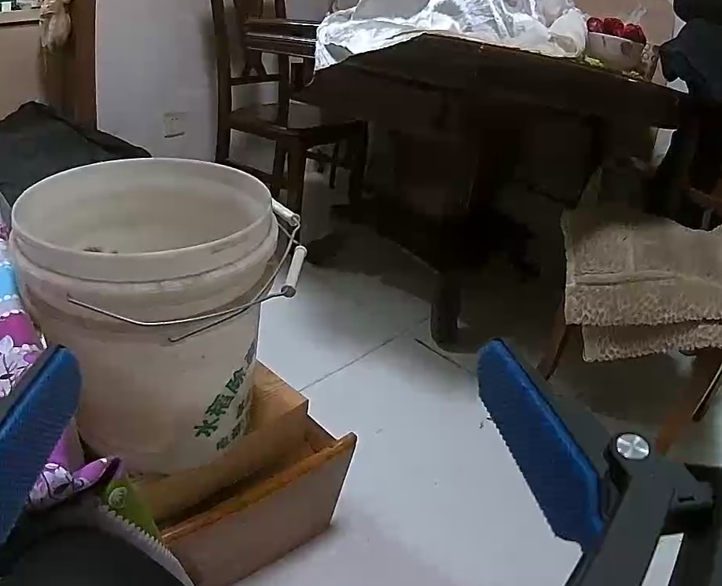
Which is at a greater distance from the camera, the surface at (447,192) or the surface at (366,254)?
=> The surface at (366,254).
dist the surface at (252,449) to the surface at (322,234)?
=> 1.27 m.
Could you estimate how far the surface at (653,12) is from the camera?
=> 1.20 m.
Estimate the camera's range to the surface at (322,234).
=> 1.74 m.
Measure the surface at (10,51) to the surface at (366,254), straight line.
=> 1.54 m.
